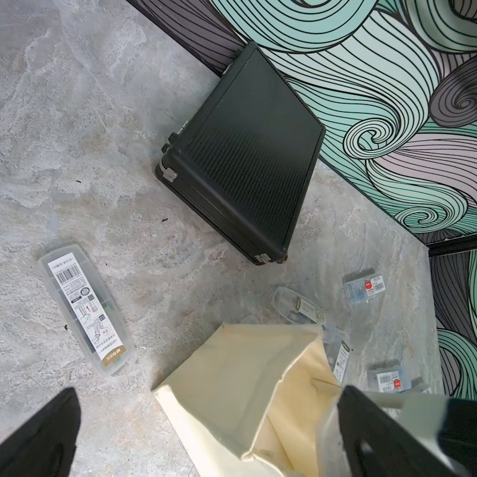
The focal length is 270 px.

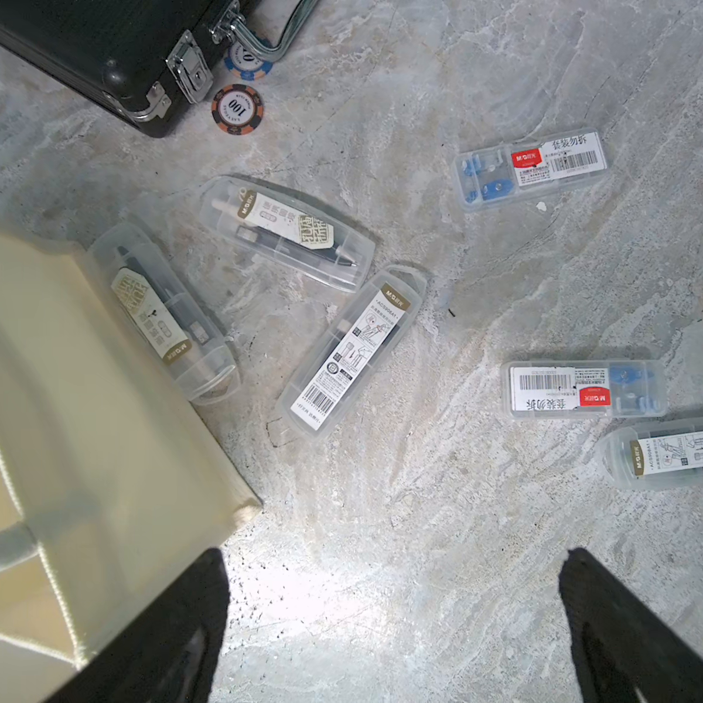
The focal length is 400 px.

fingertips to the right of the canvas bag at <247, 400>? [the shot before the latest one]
no

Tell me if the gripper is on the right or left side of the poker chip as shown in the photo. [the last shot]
right

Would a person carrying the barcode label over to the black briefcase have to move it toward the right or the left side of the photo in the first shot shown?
right

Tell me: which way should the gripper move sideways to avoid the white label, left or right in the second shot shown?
right

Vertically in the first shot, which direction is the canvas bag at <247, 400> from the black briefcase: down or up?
down

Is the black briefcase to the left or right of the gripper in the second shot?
left

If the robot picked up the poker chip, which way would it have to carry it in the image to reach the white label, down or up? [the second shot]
down

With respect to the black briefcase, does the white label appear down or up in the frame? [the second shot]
down

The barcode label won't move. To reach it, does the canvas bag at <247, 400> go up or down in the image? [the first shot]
up

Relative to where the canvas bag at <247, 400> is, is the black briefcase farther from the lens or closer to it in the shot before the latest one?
farther

